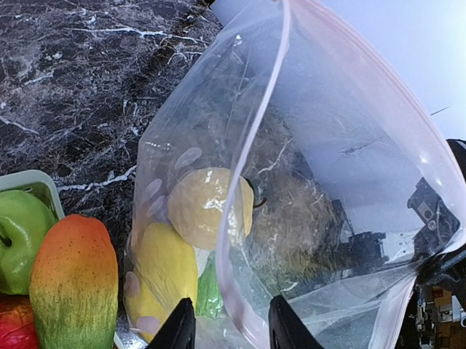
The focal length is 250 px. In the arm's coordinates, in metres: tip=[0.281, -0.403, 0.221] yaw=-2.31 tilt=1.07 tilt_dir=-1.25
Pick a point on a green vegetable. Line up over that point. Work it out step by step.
Green vegetable: at (26, 219)
Spot straight below the gripper: (126, 293)
Offset right in the image ≈ -0.089 m
Offset up in the image ≈ 0.038 m
Image right, in the arm's axes = (cos(yaw), sin(yaw)) = (cos(-2.31), sin(-2.31)) = (-0.674, -0.739)
Image up, in the arm's axes = (-sin(yaw), cos(yaw)) = (0.739, -0.674)
Move = offset right × image right + offset up × image up = -0.089 × (-0.674, -0.739) + 0.038 × (0.739, -0.674) = (0.088, 0.040) m
Target = tip + move = (0.281, -0.403) + (0.088, 0.040) = (0.369, -0.363) m
Length of the move = √(0.088² + 0.040²) = 0.097 m
Lined up before moving (within 0.02 m)? 0.097 ≥ 0.02, so no
